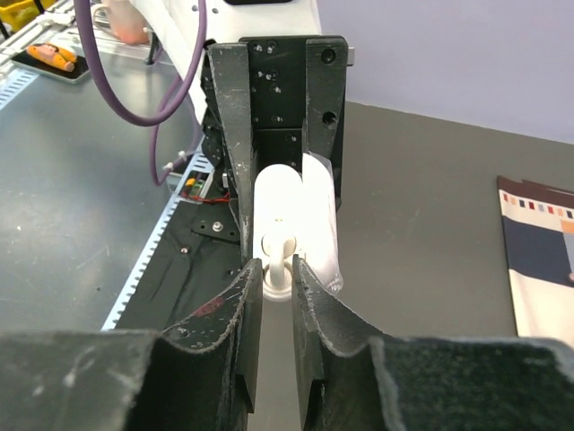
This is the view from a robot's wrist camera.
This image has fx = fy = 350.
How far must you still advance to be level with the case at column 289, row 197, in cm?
3.8cm along the approach axis.

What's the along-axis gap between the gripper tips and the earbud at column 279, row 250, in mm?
9mm in the pointing direction.

